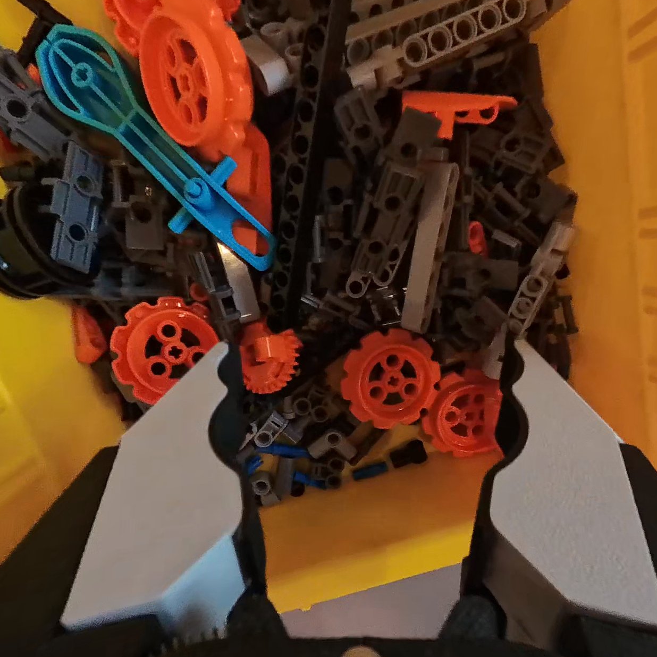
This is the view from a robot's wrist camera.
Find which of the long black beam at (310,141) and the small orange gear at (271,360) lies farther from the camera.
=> the small orange gear
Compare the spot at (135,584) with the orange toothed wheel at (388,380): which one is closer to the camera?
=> the spot at (135,584)
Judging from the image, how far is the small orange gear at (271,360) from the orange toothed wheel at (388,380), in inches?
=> 1.9 in
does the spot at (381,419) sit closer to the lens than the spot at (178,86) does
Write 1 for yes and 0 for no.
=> 0
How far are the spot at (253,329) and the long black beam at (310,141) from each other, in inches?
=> 2.7 in
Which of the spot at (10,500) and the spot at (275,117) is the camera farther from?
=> the spot at (275,117)
